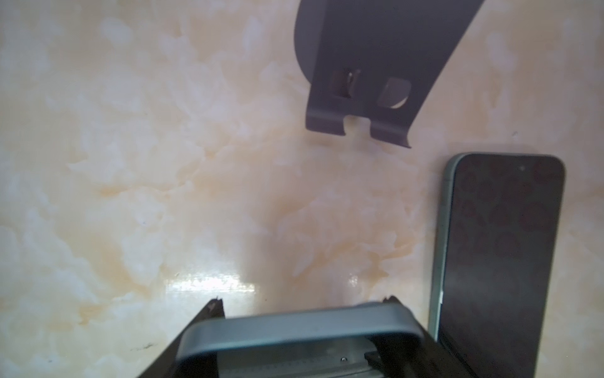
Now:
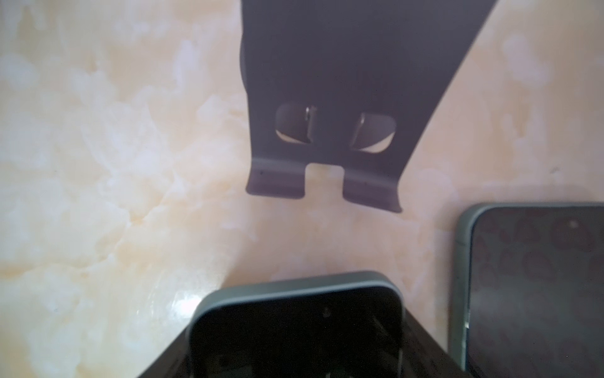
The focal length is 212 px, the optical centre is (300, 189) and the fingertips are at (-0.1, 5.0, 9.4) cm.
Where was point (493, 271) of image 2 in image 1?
[467, 199]
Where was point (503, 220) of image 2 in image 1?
[476, 163]
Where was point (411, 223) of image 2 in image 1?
[412, 167]
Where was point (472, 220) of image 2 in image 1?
[456, 162]
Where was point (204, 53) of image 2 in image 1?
[266, 28]
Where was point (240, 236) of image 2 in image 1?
[289, 171]
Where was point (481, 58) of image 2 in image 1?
[469, 48]
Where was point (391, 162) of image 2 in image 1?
[404, 115]
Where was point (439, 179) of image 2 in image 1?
[435, 135]
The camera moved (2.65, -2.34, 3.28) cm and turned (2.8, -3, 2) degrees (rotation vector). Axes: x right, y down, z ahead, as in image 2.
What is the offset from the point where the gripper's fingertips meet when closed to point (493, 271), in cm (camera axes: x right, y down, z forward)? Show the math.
In image 1: (467, 199)
Lens distortion: small
Without the rotation = (467, 199) rotated by (-2.8, 3, -2) degrees = (487, 204)
Disparity in y = 204 - 271 = -67 px
Pixels from centre = 204 - 189 = 15 px
Depth = (focal length · move down - pixels from centre · move ahead) / disparity = (212 · (-2.34) - 15 · 3.28) / (-67) = (-496.08 - 49.2) / (-67) = -545.28 / (-67) = 8.1 cm
Right of the camera ≈ 7.4 cm
Down from the camera ≈ 2.9 cm
Offset = (right, down, depth) - fingertips = (7.4, 2.9, 8.1) - (-0.1, 5.0, 9.4) = (7.5, -2.1, -1.3) cm
Between the fingers? no
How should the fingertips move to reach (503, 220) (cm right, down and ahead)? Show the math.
In image 1: (476, 163)
Lens distortion: small, but non-square pixels can throw off triangulation
Depth ≈ 8.5 cm
Right of the camera ≈ 8.2 cm
Down from the camera ≈ 1.1 cm
Offset = (right, down, depth) - fingertips = (8.2, 1.1, 8.5) - (-0.1, 5.0, 9.4) = (8.3, -3.9, -0.9) cm
Between the fingers? no
